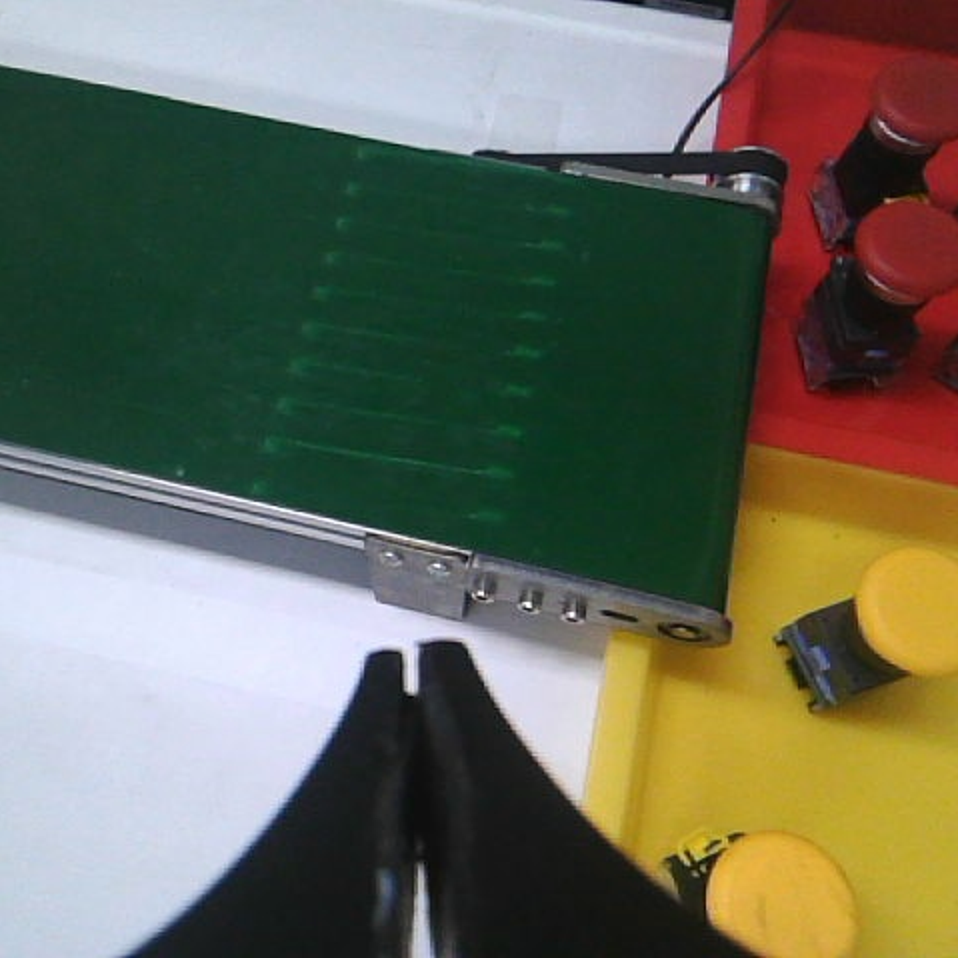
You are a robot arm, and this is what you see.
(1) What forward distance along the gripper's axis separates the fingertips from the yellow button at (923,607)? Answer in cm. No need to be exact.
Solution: Around 15 centimetres
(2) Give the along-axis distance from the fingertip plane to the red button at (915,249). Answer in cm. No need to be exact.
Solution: Around 24 centimetres
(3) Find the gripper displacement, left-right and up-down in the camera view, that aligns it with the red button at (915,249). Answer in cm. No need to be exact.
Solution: Right by 16 centimetres, up by 2 centimetres
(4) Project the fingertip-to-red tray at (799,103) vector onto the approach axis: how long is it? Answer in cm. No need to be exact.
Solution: Around 39 centimetres
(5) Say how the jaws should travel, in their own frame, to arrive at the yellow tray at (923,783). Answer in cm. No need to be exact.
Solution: Right by 17 centimetres, down by 15 centimetres, forward by 18 centimetres
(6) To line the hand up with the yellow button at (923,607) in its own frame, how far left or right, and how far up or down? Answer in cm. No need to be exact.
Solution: Right by 14 centimetres, down by 7 centimetres
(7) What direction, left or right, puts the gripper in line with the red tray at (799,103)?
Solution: Right
